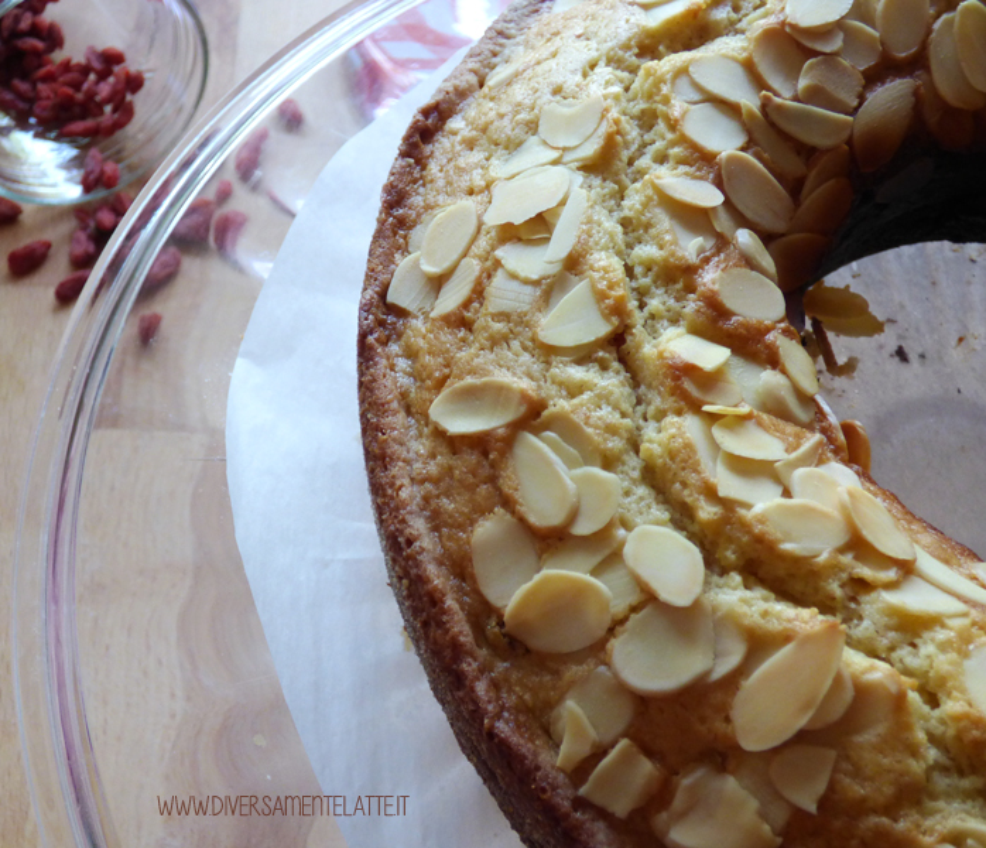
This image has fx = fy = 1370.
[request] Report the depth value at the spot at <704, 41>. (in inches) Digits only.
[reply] 9.8
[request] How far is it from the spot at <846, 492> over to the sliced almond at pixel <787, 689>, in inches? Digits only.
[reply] 1.3
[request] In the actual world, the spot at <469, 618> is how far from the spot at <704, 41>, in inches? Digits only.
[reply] 4.5
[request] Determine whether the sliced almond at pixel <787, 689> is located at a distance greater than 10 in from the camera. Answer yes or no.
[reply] no
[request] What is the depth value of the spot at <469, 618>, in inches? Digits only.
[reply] 8.5
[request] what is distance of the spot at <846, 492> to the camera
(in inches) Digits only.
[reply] 8.3
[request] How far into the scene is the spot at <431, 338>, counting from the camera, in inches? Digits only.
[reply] 9.1
